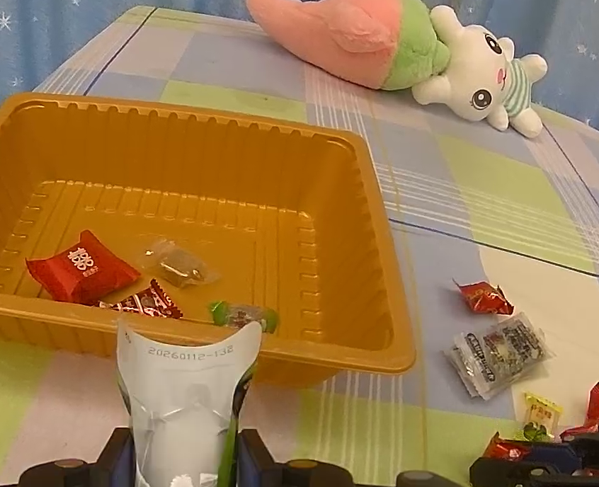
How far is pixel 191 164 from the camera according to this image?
0.393 m

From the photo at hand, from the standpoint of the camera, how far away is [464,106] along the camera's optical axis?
618mm

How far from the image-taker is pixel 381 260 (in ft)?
0.991

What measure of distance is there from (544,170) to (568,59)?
33.7 centimetres

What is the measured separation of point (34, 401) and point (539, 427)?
1.017 ft

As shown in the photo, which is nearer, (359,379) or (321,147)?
(359,379)

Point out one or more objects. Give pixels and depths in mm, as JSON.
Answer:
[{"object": "red packet", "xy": [82, 274], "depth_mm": 287}]

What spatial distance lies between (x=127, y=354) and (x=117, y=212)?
0.835 ft

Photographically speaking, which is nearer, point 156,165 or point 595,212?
point 156,165

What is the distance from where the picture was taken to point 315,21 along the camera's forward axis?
59.4 cm

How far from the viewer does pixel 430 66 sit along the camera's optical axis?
0.591 metres

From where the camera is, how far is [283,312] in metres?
0.339

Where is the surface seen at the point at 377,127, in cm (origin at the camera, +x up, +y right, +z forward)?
(12.7, 8.8, 56.4)

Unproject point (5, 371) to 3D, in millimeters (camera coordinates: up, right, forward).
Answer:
(-70, -163, 256)

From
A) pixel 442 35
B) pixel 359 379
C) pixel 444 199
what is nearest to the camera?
pixel 359 379

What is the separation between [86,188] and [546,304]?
1.281 feet

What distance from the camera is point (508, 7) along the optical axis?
796mm

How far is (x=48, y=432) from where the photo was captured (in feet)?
0.782
